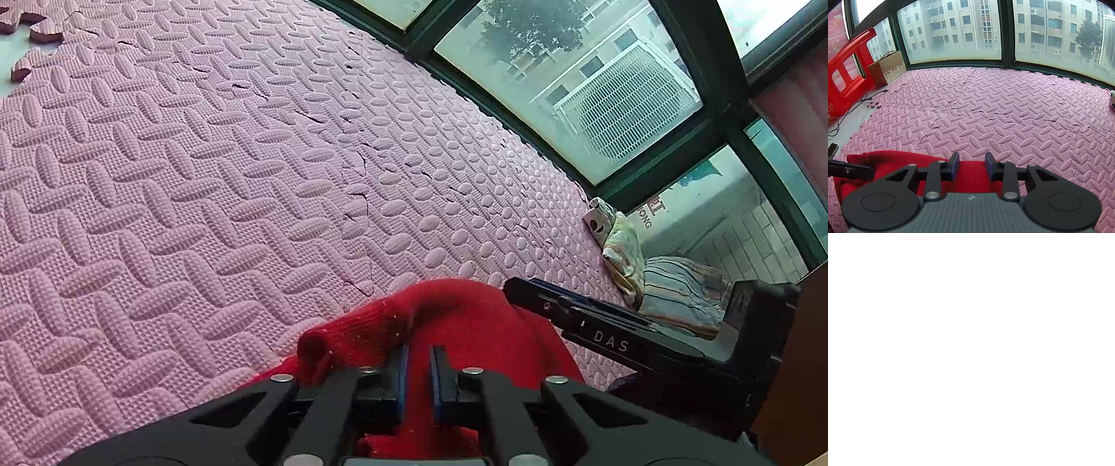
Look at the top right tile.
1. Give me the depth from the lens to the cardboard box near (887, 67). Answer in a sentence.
The camera sees the cardboard box near (887, 67) at a depth of 566mm.
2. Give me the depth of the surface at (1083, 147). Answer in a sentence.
The camera sees the surface at (1083, 147) at a depth of 190mm.
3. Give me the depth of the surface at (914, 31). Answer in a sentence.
The camera sees the surface at (914, 31) at a depth of 557mm.
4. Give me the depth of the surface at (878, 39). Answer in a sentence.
The camera sees the surface at (878, 39) at a depth of 622mm.
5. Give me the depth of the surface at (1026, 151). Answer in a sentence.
The camera sees the surface at (1026, 151) at a depth of 211mm.
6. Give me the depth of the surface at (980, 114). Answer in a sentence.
The camera sees the surface at (980, 114) at a depth of 298mm.
